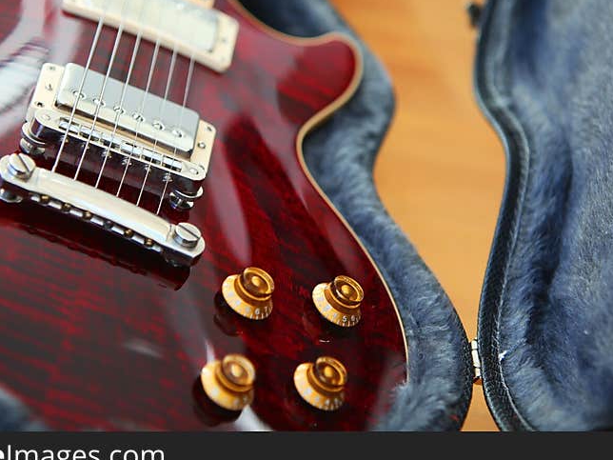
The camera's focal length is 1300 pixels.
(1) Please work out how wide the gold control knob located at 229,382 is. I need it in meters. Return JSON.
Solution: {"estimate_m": 0.023}
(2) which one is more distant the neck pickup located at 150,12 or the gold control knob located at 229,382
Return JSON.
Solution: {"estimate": "neck pickup"}
